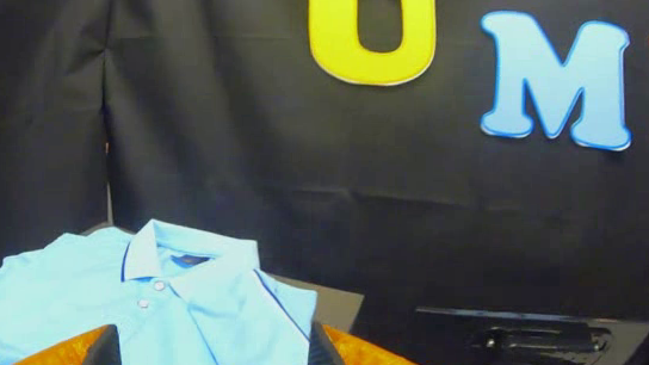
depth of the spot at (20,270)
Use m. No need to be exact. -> 0.31 m
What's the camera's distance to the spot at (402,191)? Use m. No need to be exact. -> 0.88 m
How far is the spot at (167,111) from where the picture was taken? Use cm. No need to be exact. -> 85 cm
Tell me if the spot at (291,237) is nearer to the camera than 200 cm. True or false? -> True
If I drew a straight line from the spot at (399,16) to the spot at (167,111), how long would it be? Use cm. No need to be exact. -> 59 cm
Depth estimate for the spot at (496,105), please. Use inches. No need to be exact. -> 31 in
